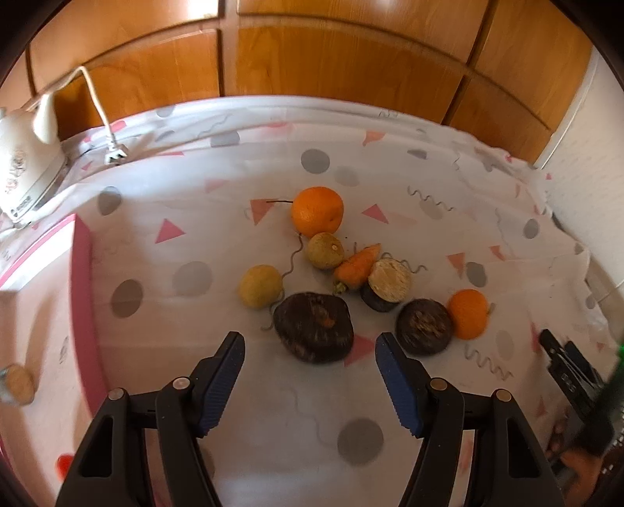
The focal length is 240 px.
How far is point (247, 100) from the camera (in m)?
0.260
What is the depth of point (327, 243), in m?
0.160
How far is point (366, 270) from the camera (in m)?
0.158
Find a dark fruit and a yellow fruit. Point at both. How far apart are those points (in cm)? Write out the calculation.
Dark fruit: at (312, 324), depth ≈ 12.4 cm
Yellow fruit: at (261, 286), depth ≈ 14.1 cm
Offset in the image plane ≈ 3.6 cm
Depth offset = 14.1 - 12.4 = 1.7 cm
Straight-line distance = √(offset in the image plane² + depth offset²) = √(3.6² + 1.7²) = 4.0 cm
